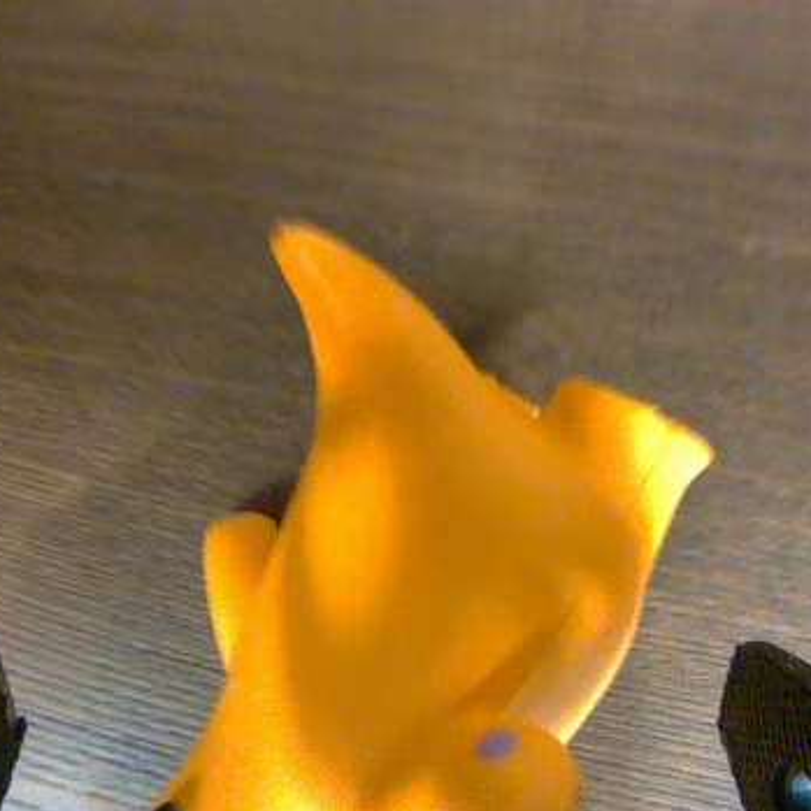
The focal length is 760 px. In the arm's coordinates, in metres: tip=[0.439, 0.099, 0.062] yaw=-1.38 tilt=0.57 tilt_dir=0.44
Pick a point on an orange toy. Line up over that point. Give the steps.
Orange toy: at (428, 612)
Going straight down, the gripper lands at: (380, 670)
Gap right in the image: about 0.007 m
Gap up in the image: about 0.008 m
Image right, in the arm's axes = (cos(yaw), sin(yaw)) = (cos(-1.38), sin(-1.38)) = (0.190, -0.982)
Image up, in the arm's axes = (-sin(yaw), cos(yaw)) = (0.982, 0.190)
Move = gap right * image right + gap up * image up = 0.007 * (0.190, -0.982) + 0.008 * (0.982, 0.190) = (0.009, -0.005) m
New position = tip + move = (0.439, 0.099) + (0.009, -0.005) = (0.448, 0.094) m
Distance to move = sqrt(0.009^2 + (-0.005)^2) = 0.010 m
Lined up before the move (within 0.02 m)? 0.010 < 0.02, so yes
